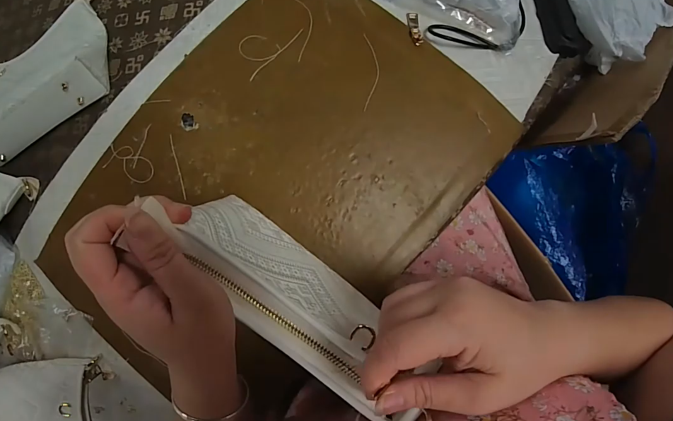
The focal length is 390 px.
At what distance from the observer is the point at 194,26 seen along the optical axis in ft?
1.256

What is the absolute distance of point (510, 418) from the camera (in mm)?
171

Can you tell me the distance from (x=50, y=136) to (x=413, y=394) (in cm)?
45.9

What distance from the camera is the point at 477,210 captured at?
19.15 inches

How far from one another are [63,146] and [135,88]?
111 millimetres

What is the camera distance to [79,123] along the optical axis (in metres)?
0.370

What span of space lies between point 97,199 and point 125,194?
0.036 metres

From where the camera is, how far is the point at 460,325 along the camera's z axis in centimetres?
17.3

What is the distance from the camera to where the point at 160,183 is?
36.0cm

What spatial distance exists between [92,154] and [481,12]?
46.4 centimetres

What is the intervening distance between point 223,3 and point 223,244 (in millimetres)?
309

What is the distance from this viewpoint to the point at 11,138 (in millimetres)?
329

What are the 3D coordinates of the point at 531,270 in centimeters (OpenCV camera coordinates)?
(29.6, 8.5, 53.2)

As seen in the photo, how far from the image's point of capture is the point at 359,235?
0.366 metres

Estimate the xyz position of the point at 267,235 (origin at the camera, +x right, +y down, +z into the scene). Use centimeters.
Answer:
(-5.3, 1.9, 29.5)

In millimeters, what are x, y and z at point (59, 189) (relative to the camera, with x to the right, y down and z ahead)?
(-311, -32, 357)

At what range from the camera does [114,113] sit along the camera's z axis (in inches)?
14.51
